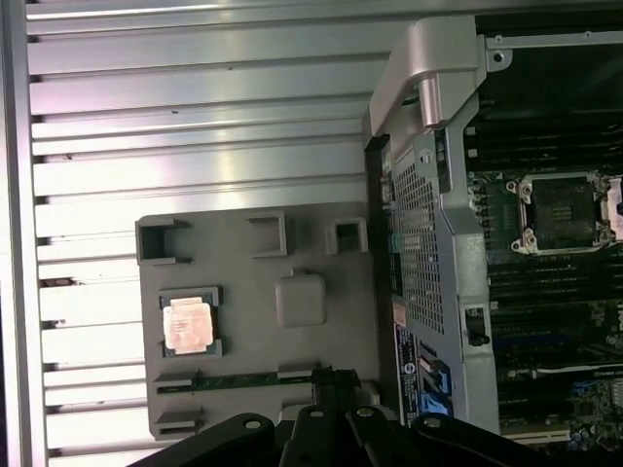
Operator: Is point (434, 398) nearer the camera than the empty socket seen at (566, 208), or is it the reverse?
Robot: Point (434, 398).
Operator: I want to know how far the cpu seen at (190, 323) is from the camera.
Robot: 34.4 centimeters.
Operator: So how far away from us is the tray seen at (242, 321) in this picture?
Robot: 35.9 centimeters.
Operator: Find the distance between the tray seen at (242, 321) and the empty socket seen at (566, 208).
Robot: 32.0 centimeters.
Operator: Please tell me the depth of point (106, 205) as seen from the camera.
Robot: 36.6 centimeters.
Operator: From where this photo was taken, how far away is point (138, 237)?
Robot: 32.1 centimeters.
